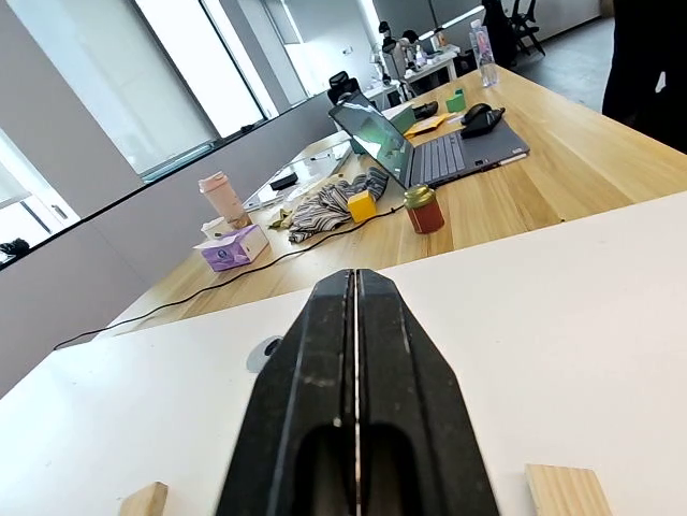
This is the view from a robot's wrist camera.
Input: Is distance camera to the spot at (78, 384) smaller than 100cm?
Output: Yes.
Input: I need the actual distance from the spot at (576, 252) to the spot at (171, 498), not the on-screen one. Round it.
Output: 47cm or so.
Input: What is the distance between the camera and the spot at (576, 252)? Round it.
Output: 35cm or so.
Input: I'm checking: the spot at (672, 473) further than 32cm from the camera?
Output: No.
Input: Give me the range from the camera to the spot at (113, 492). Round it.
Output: 34cm, roughly.
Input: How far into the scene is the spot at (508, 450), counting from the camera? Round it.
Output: I'd say 22cm.
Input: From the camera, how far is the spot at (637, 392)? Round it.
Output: 22cm from the camera.
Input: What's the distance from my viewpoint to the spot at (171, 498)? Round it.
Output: I'd estimate 31cm.
